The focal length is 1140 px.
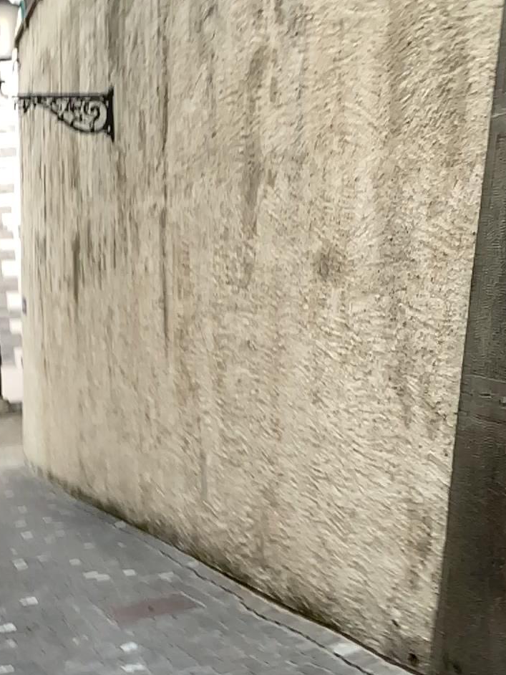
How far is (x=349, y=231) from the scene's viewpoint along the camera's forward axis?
4.84m

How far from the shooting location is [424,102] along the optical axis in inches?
162

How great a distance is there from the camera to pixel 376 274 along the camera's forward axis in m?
4.61

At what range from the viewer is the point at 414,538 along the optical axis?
436 cm

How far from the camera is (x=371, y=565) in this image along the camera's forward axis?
480 cm

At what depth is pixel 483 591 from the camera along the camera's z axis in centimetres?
393

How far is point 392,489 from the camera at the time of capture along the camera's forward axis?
178 inches
